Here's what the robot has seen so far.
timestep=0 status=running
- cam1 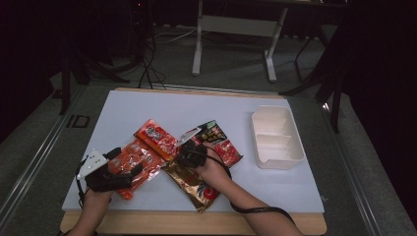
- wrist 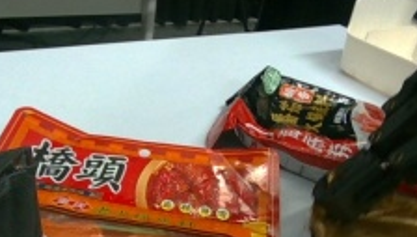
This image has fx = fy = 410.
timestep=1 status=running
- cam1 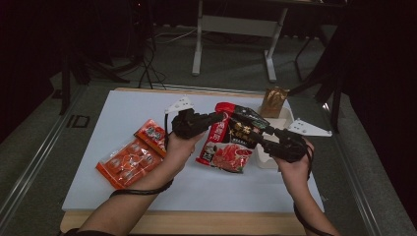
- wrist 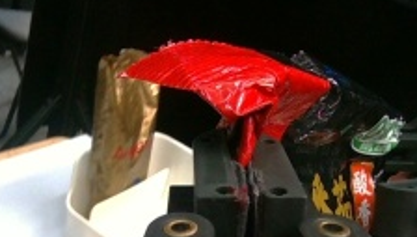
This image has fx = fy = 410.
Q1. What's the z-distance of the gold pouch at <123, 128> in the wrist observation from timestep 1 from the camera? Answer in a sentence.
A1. The gold pouch at <123, 128> in the wrist observation from timestep 1 sits about 0.361 m away.

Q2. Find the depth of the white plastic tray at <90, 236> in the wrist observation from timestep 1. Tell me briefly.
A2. Close to 0.341 m.

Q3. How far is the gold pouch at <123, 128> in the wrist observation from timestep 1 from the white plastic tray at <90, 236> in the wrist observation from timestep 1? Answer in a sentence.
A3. It comes to 0.099 m.

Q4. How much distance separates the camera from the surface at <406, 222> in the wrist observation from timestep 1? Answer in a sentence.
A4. I'd estimate 0.166 m.

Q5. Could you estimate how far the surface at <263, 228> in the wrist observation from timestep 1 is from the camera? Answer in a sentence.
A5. It's 0.077 m away.

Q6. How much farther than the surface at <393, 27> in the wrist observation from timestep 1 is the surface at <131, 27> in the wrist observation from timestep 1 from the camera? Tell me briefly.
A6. Roughly 0.365 m farther from the camera.

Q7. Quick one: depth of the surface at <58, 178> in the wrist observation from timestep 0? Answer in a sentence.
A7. The camera is 0.254 m from the surface at <58, 178> in the wrist observation from timestep 0.

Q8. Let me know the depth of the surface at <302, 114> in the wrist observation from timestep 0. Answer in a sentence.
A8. The surface at <302, 114> in the wrist observation from timestep 0 sits about 0.374 m away.

